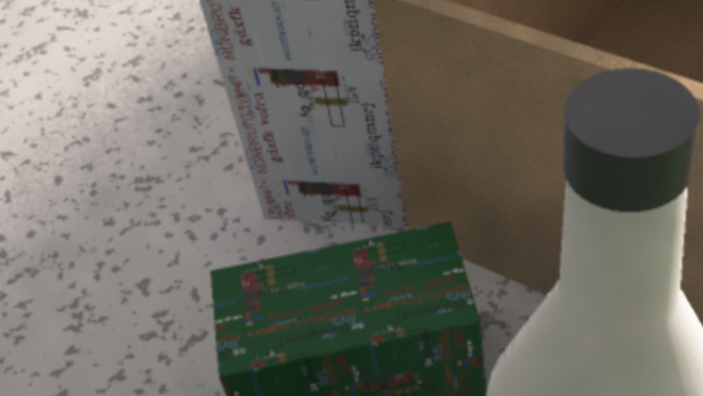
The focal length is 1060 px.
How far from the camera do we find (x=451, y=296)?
19.52 inches

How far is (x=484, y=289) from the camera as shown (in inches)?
23.22

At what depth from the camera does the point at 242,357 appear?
488 mm

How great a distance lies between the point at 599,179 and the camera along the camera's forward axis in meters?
0.230

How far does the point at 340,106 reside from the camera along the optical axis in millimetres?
574

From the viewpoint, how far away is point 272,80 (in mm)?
571

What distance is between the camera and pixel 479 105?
513 mm

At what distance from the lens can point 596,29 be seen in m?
0.728
